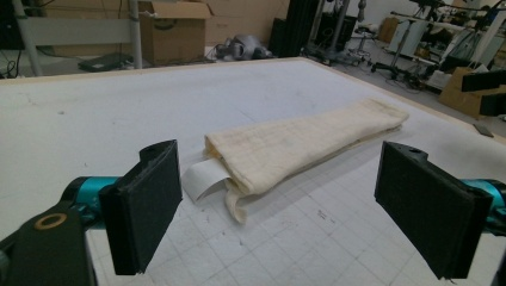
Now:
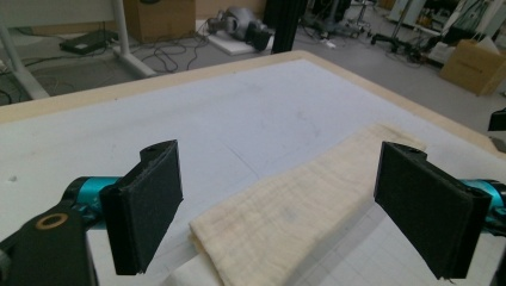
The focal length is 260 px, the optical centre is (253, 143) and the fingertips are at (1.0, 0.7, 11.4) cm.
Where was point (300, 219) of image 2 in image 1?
[296, 146]
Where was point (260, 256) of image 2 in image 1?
[262, 163]
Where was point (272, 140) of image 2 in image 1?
[274, 106]
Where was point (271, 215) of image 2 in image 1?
[271, 141]
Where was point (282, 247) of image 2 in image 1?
[280, 159]
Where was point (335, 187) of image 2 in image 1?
[327, 131]
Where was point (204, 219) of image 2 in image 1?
[217, 133]
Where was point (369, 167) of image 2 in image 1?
[357, 122]
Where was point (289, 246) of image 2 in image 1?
[286, 158]
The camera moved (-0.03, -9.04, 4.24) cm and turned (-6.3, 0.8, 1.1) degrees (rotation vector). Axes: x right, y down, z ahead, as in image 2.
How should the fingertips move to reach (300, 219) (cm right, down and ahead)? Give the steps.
Match in image 1: (296, 146)
Lens distortion: small
Without the rotation = (296, 146) rotated by (6.3, -0.8, -1.1) degrees = (292, 117)
Shift in y = 117 - 219 = -102 px
Pixels from centre = 117 - 143 = -26 px
Depth = (focal length * move down - pixels from centre * move ahead) / shift = (260 * (-9.04) - (-26) * 4.24) / (-102) = (-2350.4 - (-110.24)) / (-102) = -2240.16 / (-102) = 22.0 cm
Right of the camera = (x - centre x) * depth / focal length = (300 - 253) * 22.0 / 260 = 4.0 cm
Down from the camera = (y - centre y) * depth / focal length = (219 - 143) * 22.0 / 260 = 6.4 cm
From the fingertips = (right, down, depth) - fingertips = (4.0, 6.4, 22.0) - (1.0, 0.7, 11.4) = (3.0, 5.7, 10.6) cm
Between the fingers? no
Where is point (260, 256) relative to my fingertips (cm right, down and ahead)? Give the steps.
Match in image 1: (262, 163)
Lens distortion: small
Without the rotation = (262, 163) rotated by (6.3, -0.8, -1.1) degrees = (258, 134)
Shift in y = 134 - 256 = -122 px
Pixels from centre = 134 - 143 = -9 px
Depth = (focal length * move down - pixels from centre * move ahead) / shift = (260 * (-9.04) - (-9) * 4.24) / (-122) = (-2350.4 - (-38.16)) / (-122) = -2312.24 / (-122) = 19.0 cm
Right of the camera = (x - centre x) * depth / focal length = (260 - 253) * 19.0 / 260 = 0.5 cm
Down from the camera = (y - centre y) * depth / focal length = (256 - 143) * 19.0 / 260 = 8.3 cm
From the fingertips = (right, down, depth) - fingertips = (0.5, 8.3, 19.0) - (1.0, 0.7, 11.4) = (-0.5, 7.6, 7.6) cm
Between the fingers? no
